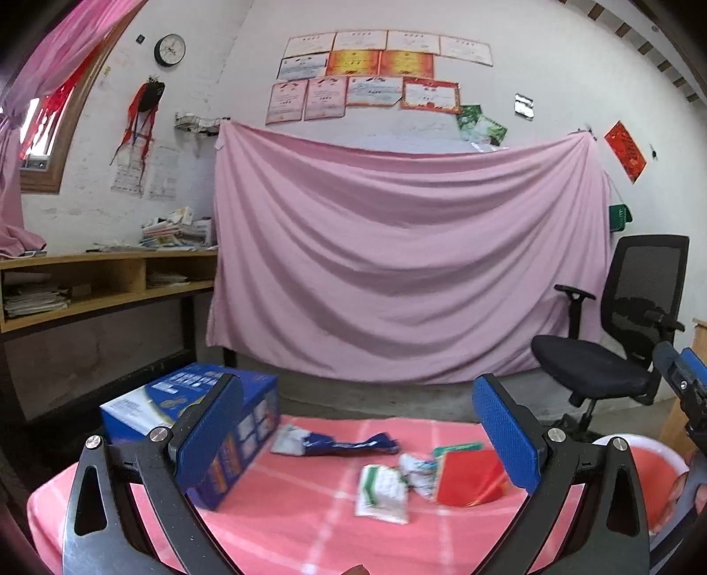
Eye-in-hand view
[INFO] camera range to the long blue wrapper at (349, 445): 0.282m.
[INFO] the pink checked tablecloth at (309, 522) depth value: 0.175m.
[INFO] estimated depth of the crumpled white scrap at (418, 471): 0.267m.
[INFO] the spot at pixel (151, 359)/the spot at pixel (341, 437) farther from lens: The spot at pixel (151, 359).
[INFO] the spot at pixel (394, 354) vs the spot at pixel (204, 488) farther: The spot at pixel (394, 354).
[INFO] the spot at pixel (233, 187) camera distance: 1.037m.
